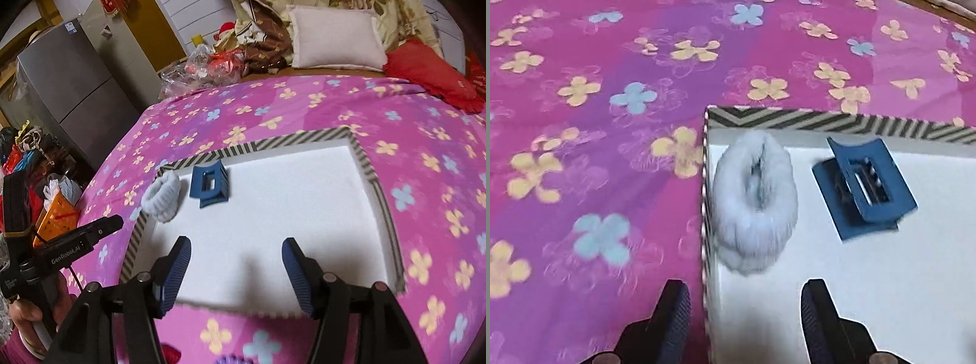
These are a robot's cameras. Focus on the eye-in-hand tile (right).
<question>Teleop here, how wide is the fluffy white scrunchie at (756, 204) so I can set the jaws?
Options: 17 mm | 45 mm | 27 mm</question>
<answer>45 mm</answer>
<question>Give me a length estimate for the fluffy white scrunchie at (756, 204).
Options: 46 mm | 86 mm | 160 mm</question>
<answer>86 mm</answer>
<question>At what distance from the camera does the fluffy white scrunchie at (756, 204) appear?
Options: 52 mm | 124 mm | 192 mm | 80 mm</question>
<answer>192 mm</answer>
